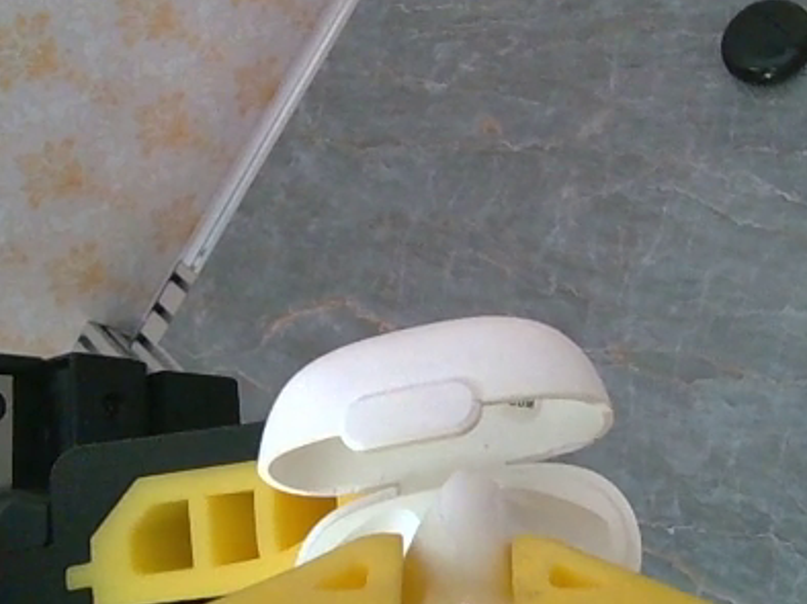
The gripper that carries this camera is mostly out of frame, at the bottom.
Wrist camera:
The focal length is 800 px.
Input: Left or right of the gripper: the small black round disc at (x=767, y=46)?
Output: right
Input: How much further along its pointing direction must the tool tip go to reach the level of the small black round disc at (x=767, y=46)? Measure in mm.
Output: approximately 377 mm
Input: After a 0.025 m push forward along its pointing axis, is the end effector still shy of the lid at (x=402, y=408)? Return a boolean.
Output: false
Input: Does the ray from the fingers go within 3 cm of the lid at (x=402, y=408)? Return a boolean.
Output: true
